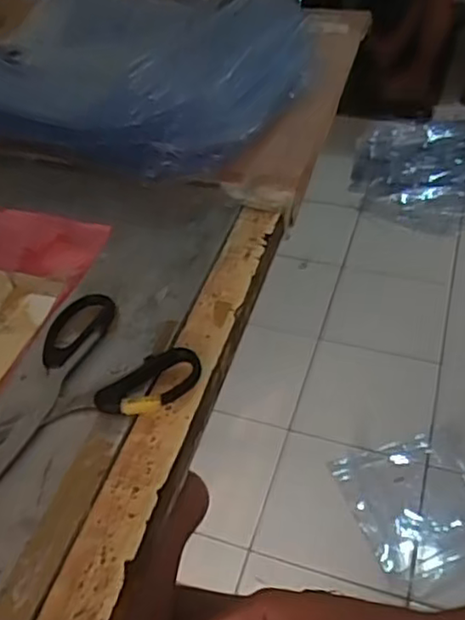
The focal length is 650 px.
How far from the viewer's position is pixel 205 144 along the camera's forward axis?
22.10 inches

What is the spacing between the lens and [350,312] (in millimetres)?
1821

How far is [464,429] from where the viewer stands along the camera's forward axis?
1.517 m

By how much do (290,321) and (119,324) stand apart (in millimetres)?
1318

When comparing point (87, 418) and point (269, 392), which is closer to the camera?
point (87, 418)

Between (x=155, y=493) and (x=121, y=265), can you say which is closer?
(x=155, y=493)

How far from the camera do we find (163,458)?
387 millimetres

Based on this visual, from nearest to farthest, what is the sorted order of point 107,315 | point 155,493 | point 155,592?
point 155,493 < point 107,315 < point 155,592

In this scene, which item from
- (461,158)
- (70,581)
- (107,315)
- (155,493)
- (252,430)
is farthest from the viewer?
(461,158)

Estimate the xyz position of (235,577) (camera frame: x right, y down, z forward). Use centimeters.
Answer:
(0.6, 50.9, 124.6)

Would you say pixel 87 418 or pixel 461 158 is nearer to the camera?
pixel 87 418

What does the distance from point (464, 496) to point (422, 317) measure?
55.7cm

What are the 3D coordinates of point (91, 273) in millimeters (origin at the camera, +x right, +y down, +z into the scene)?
(-110, -29, 504)

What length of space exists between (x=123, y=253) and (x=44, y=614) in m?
0.288

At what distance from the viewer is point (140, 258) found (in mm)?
525

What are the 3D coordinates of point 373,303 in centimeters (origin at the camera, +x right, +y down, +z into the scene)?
(39.4, -2.0, 184.2)

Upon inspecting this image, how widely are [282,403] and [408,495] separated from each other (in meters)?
0.341

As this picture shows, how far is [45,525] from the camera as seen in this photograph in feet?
1.148

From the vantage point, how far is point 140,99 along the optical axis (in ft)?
1.733

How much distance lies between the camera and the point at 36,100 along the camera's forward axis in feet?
1.900

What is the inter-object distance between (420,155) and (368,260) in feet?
1.869

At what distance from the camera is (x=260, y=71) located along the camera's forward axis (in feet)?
1.920

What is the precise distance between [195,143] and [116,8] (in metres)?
0.318
